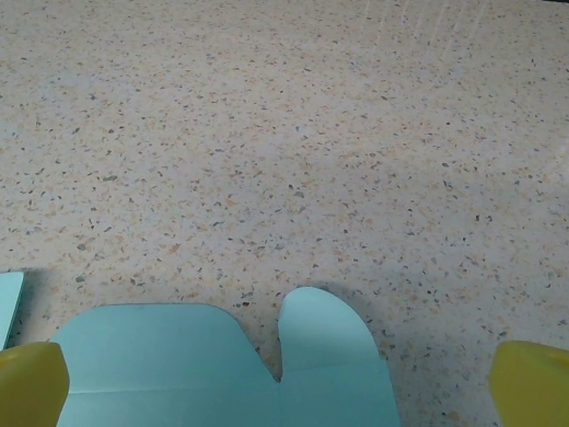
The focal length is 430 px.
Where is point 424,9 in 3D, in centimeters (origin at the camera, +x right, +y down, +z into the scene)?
(12.3, -18.0, 37.6)

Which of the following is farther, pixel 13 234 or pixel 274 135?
pixel 274 135

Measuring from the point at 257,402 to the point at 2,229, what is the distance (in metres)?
0.146

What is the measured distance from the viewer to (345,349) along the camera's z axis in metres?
0.171

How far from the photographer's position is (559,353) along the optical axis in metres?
0.084

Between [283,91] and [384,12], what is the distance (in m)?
0.150

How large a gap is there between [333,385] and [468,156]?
166mm

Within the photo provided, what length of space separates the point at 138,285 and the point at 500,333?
0.523ft

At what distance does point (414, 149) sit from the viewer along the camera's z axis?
0.258 m

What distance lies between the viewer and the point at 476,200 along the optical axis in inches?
9.30

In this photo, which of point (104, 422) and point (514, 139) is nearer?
point (104, 422)

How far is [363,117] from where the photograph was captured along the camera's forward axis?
0.898 ft

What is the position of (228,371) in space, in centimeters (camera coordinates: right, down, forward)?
(-2.2, 6.1, 16.7)

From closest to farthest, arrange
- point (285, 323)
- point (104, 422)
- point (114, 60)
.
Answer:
point (104, 422) → point (285, 323) → point (114, 60)

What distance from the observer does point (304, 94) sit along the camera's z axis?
28.4 centimetres

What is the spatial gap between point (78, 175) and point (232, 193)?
84mm

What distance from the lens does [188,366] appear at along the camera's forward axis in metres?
0.166

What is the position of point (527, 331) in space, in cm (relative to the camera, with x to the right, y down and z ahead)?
(10.6, 5.1, 19.0)

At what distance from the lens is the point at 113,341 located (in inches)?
6.69

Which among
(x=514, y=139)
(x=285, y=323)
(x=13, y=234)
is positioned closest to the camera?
(x=285, y=323)

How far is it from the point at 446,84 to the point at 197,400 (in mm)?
262

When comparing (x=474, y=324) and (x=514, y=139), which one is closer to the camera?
(x=474, y=324)

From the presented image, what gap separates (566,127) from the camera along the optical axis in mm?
283
